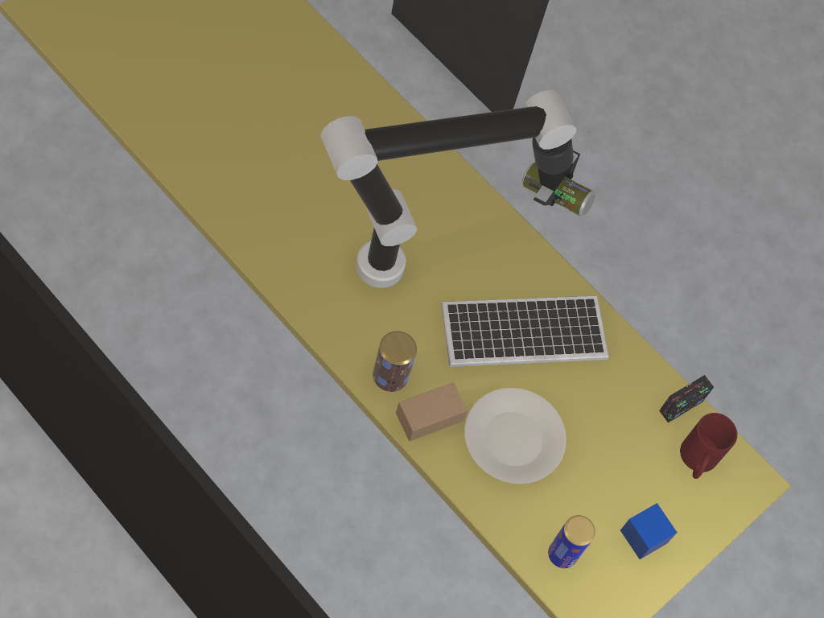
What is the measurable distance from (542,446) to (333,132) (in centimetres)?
71.1

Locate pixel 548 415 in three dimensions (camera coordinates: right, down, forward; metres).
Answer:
(0.247, 0.193, 2.609)

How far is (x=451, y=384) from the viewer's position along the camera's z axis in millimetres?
2575

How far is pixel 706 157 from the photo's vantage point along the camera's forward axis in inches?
147.45

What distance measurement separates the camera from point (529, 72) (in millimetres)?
3797

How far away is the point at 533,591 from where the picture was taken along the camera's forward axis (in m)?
2.471

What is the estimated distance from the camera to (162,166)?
2762mm

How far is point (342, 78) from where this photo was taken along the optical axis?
2.912 m

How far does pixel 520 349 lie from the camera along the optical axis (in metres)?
2.661

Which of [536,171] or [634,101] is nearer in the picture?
[536,171]

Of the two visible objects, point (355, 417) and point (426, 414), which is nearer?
point (426, 414)

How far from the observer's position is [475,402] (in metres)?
2.619

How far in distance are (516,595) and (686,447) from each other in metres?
0.716

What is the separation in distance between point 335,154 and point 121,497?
3.312 ft

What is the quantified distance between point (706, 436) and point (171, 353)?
4.193ft

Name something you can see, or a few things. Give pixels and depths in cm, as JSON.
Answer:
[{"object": "can", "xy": [571, 541], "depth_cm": 238.1}, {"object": "plate", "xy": [515, 435], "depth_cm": 259.5}]

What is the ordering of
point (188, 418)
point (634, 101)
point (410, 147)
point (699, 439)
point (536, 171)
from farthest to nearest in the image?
point (634, 101)
point (188, 418)
point (536, 171)
point (699, 439)
point (410, 147)

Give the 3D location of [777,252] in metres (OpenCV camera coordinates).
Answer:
(0.923, -0.143, 3.638)
